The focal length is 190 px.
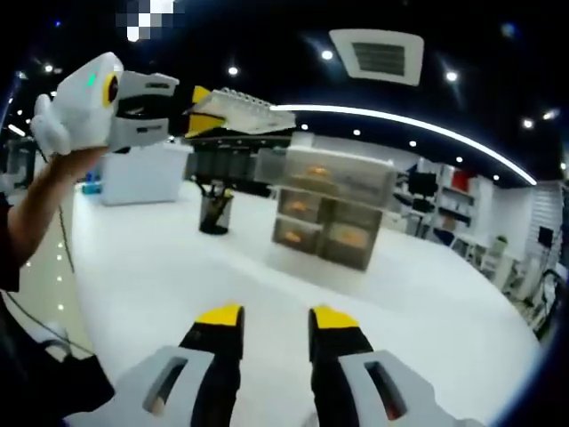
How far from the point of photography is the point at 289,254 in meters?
0.408

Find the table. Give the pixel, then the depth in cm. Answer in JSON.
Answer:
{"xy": [160, 267], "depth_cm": 25.1}

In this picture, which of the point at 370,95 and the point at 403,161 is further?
the point at 403,161

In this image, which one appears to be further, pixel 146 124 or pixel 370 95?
pixel 370 95

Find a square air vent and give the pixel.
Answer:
(380, 55)

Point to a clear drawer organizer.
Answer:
[331,206]

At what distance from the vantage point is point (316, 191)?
275 mm

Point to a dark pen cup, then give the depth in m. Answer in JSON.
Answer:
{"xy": [214, 212], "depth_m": 0.438}

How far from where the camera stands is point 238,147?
531.2 cm

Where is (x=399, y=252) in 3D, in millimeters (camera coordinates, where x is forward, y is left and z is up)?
(555, -419, -112)

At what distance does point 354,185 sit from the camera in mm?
244

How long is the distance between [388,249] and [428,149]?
515.0 cm

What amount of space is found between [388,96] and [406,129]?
1.610m

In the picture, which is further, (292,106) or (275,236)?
(292,106)

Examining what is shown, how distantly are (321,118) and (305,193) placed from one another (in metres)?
5.125

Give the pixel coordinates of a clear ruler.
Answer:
[242,113]

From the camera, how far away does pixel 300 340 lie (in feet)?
0.566

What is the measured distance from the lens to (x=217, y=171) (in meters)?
5.443

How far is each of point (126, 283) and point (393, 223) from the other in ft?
9.047

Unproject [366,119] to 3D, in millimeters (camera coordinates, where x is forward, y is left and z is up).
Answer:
(3882, -2188, 2513)

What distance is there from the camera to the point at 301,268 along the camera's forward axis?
0.352 metres

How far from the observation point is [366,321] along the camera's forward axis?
0.209m
